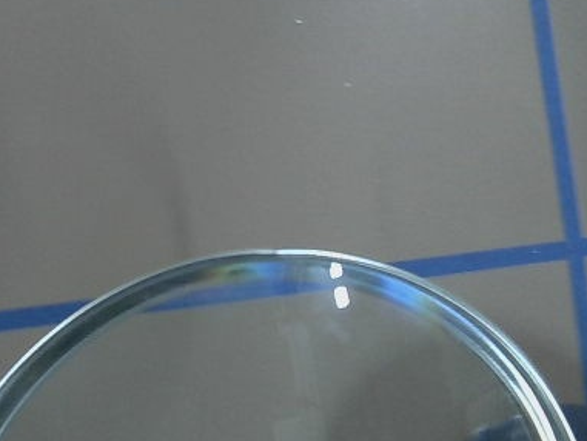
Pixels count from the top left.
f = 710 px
**How far is the spot at (424,256) from me, looking through this camera?**
The depth at the spot at (424,256) is 37.4 centimetres.

**How far apart, point to point, are the spot at (23,276) and the spot at (478,191)?**
Straight-line distance, the spot at (23,276) to the spot at (478,191): 23.4 centimetres.

**Give me the range from the camera to the spot at (478,191).**
From the lens, the spot at (478,191) is about 38.0 centimetres away.

**Estimate, in the real 3D scene, the distance from the spot at (424,256) to the spot at (499,77).**
The distance separating the spot at (424,256) and the spot at (499,77) is roughly 10.2 centimetres.

